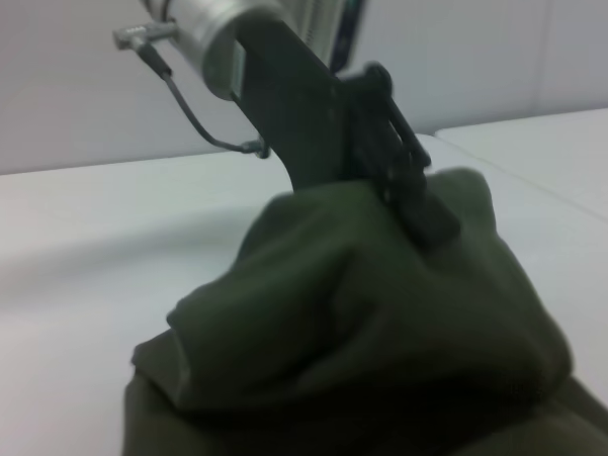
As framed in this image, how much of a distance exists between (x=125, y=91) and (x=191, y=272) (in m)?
0.34

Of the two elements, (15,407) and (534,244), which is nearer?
(15,407)

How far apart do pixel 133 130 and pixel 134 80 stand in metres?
0.06

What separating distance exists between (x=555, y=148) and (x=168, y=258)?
20.70 inches

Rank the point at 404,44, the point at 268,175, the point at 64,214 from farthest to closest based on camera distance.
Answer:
1. the point at 404,44
2. the point at 268,175
3. the point at 64,214

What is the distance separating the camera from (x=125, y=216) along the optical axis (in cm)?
60.5

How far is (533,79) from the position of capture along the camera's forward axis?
3.020 ft

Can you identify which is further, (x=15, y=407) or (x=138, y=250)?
(x=138, y=250)

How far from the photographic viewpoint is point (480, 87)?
0.90 metres

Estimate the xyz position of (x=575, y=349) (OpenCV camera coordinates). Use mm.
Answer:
(168, 75, 383)

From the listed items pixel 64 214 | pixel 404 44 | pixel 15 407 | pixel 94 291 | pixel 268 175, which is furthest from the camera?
pixel 404 44

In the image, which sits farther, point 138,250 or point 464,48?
point 464,48

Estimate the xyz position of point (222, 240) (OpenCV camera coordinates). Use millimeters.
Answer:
(-74, 11, 552)

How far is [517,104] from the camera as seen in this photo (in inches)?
36.59

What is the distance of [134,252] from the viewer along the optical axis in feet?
1.75

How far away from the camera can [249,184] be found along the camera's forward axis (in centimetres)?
68.6

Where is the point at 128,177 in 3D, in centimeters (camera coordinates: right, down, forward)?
(-20.3, -5.9, 71.3)

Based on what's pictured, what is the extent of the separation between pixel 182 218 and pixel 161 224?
24mm

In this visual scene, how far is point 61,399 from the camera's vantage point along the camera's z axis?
0.36 metres

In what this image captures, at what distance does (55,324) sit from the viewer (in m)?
0.43

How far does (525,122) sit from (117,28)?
577mm

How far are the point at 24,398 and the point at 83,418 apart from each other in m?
0.04

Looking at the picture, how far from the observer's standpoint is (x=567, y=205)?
609 millimetres
